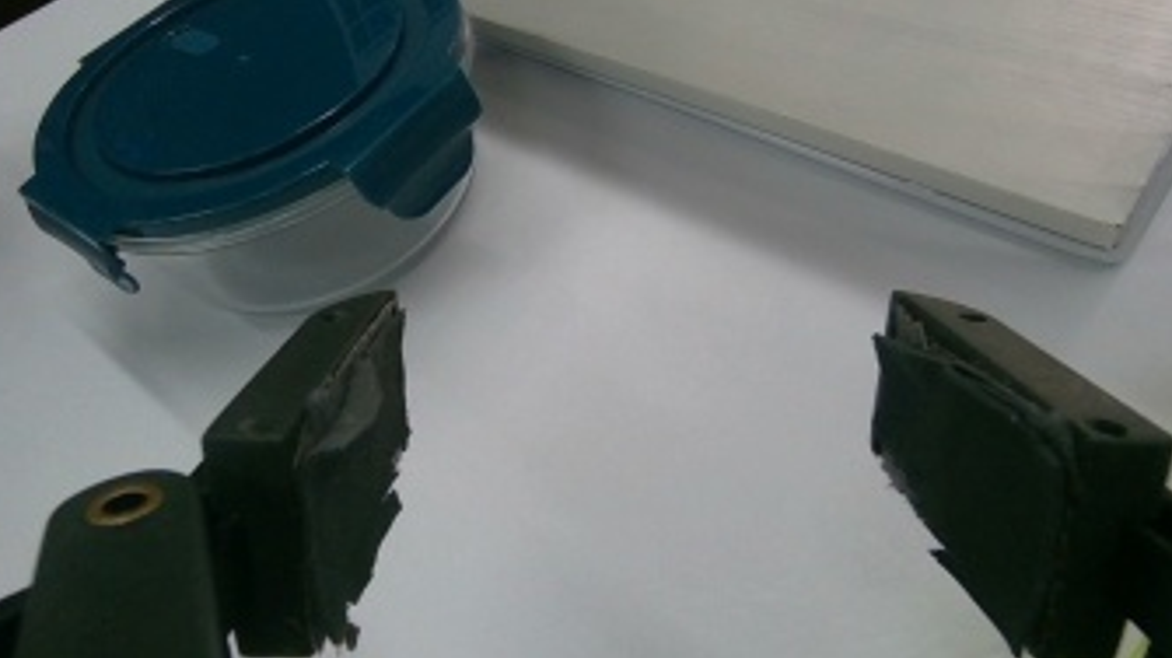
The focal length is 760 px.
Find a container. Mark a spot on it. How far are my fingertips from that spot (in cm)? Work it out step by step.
Where the fingertips would meet: at (636, 344), depth ~ 11.2 cm
Container: at (257, 92), depth ~ 23.8 cm
Ahead = object depth - fingertip depth = 23.8 - 11.2 = 12.6 cm
Right of the fingertips ~ -10.9 cm
Down from the fingertips ~ -7.2 cm
Distance = sqrt(ahead**2 + right**2 + down**2) = sqrt(12.6**2 + (-10.9)**2 + (-7.2)**2) = 18.1 cm
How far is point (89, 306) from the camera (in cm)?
29.6
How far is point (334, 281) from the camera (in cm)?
26.0
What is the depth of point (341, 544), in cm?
7.7
